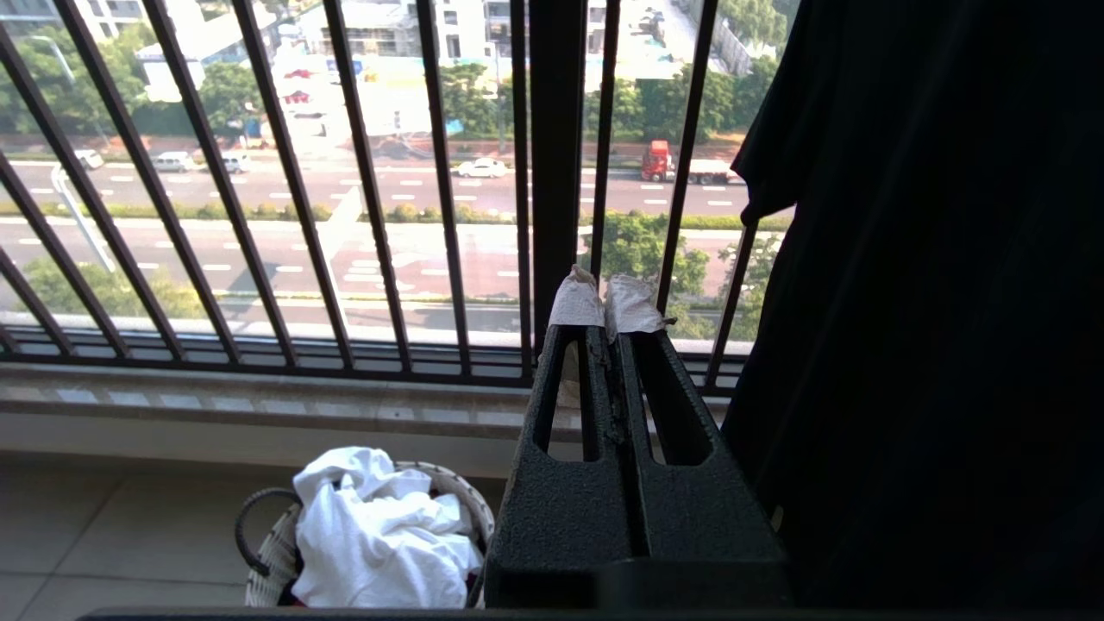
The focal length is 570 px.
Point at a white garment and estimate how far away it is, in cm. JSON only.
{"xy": [389, 550], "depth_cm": 83.1}
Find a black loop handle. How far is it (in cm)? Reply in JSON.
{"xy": [281, 492], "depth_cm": 94.4}
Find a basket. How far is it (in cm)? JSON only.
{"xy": [273, 572], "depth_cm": 91.7}
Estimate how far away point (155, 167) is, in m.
0.979
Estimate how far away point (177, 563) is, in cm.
123.7
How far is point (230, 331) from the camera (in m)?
1.238
